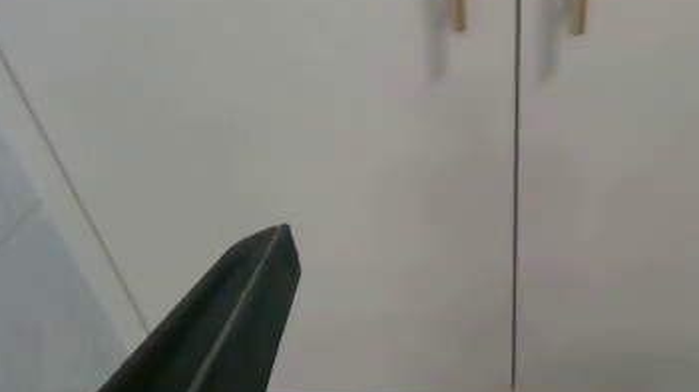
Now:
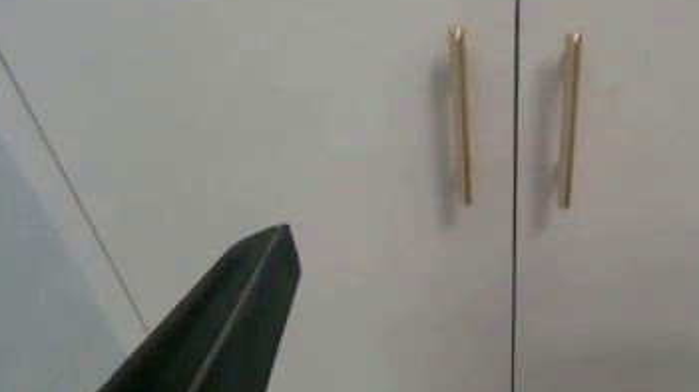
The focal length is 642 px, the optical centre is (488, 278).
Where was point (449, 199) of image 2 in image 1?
[439, 36]
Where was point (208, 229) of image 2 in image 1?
[155, 88]
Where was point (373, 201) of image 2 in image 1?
[348, 43]
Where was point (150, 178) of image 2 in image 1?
[83, 17]
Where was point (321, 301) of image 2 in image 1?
[291, 184]
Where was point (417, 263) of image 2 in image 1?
[402, 130]
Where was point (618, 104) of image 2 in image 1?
out of view
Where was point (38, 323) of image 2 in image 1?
out of view
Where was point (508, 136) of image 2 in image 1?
out of view
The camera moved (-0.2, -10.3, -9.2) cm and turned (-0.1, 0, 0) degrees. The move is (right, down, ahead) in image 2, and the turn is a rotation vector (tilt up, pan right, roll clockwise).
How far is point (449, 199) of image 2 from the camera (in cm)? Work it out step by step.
Same point in image 1: (439, 36)
Lens distortion: small
With the camera's turn undone = (439, 36) rotated by (0.1, 0, 0) degrees = (439, 35)
Parallax in y = 35 − 199 = -164 px
Pixels from centre = 35 − 278 = -243 px
Depth = (focal length × move down − pixels from centre × move ahead) ÷ parallax = (642 × (-10.3) − (-243) × (-9.2)) ÷ (-164) = (-6612.6 − 2235.6) ÷ (-164) = -8848.2 ÷ (-164) = 54.0 cm
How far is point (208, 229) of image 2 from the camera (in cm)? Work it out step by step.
Same point in image 1: (155, 88)
Lens distortion: small
With the camera's turn undone = (155, 88) rotated by (0.1, 0, 0) degrees = (155, 87)
Parallax in y = 87 − 229 = -142 px
Pixels from centre = 87 − 278 = -191 px
Depth = (focal length × move down − pixels from centre × move ahead) ÷ parallax = (642 × (-10.3) − (-191) × (-9.2)) ÷ (-142) = (-6612.6 − 1757.2) ÷ (-142) = -8369.8 ÷ (-142) = 58.9 cm
